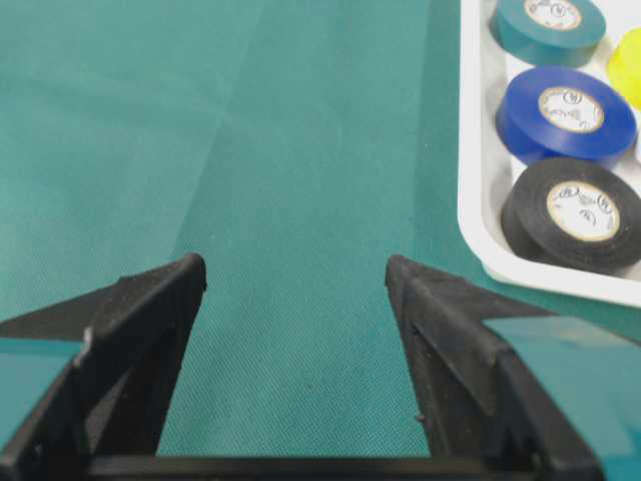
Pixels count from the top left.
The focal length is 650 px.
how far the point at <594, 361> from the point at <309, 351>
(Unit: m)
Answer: 0.212 meters.
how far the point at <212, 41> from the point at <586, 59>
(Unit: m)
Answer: 0.236 meters.
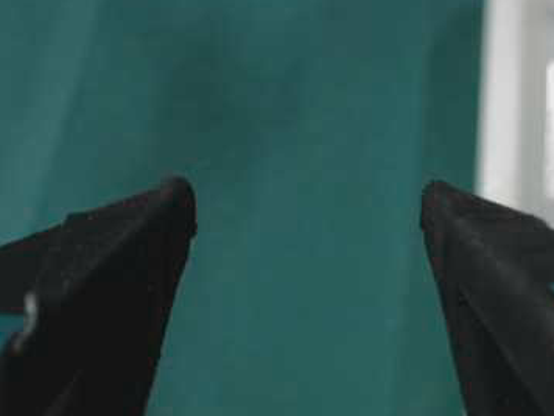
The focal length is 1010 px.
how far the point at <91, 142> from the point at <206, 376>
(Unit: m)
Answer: 0.080 meters.
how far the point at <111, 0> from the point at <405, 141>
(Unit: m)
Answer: 0.106 meters.
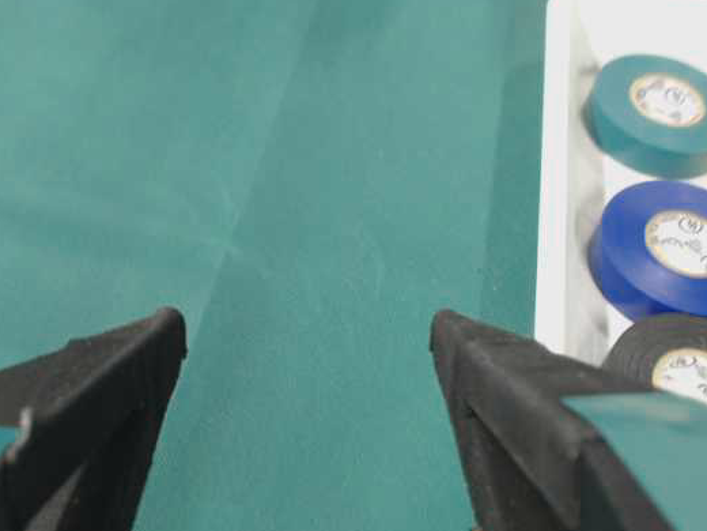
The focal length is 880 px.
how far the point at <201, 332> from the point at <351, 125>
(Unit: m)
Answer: 0.139 meters.
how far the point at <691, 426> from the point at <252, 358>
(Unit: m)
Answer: 0.267 meters.
